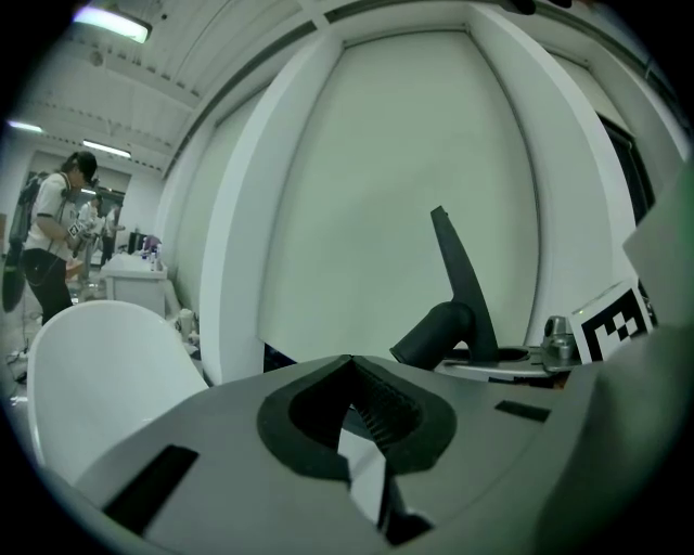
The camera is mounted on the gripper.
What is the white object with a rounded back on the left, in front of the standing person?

A chair

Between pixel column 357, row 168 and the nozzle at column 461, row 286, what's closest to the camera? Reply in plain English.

Closer: the nozzle at column 461, row 286

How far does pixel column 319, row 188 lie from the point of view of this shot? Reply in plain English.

Approximately 51.9 centimetres.

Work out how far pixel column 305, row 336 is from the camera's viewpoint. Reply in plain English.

I'd say 52.2 centimetres.

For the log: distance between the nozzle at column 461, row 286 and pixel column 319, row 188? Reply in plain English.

Close to 53.5 centimetres.

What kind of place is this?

An indoor room with several people

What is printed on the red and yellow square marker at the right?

The square marker is black and white, not red and yellow, and it has a blocky pattern printed on it.

